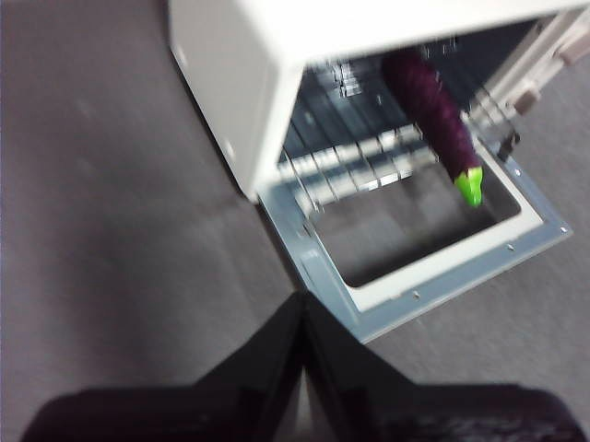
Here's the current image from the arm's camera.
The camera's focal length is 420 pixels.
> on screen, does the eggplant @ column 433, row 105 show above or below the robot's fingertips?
Above.
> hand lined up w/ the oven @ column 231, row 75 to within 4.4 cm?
No.
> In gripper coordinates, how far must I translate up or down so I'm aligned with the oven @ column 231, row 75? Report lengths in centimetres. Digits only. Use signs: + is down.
-6
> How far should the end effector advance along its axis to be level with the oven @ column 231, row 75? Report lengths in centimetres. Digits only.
23
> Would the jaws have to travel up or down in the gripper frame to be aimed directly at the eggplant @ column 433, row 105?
up
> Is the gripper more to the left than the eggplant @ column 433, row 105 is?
Yes.
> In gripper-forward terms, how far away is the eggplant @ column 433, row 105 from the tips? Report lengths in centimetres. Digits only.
28
